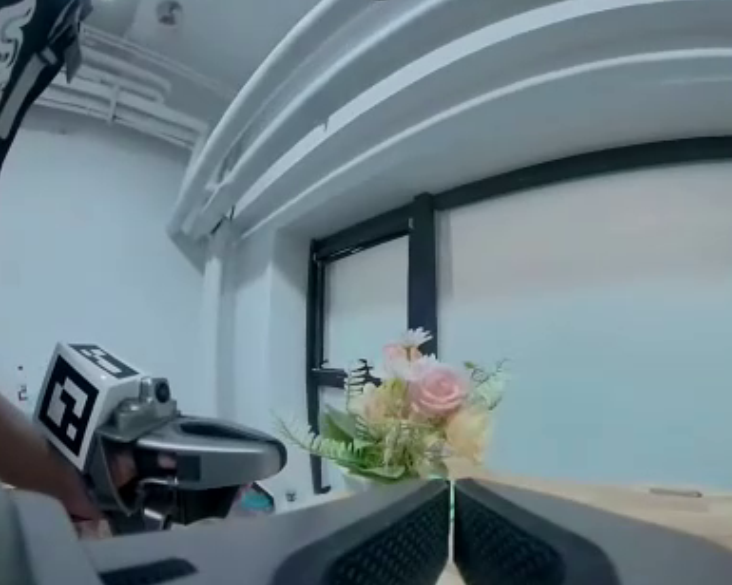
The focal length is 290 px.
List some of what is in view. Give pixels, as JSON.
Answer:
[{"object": "flowers", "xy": [404, 415]}]

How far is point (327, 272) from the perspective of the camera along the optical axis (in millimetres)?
1968

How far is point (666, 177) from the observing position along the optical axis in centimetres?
65.7

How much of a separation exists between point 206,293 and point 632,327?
263.9 cm

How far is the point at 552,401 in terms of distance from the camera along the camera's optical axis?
847 millimetres

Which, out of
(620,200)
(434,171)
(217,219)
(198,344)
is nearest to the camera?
(620,200)

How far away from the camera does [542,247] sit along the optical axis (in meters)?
0.983

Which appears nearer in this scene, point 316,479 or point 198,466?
point 198,466

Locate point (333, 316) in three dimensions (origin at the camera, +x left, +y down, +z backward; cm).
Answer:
(20.5, 14.7, -185.7)

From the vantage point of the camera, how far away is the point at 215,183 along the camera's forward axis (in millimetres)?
2332

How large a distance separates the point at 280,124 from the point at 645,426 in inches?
73.20

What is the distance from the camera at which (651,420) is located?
0.573 meters

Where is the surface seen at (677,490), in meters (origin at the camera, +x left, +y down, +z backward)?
(-0.640, 0.413, -0.281)

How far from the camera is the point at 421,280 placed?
4.240 ft

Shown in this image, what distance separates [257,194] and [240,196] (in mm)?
132

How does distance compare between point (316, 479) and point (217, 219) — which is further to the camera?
point (217, 219)

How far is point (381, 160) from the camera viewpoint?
1.255m

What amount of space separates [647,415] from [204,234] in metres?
3.027
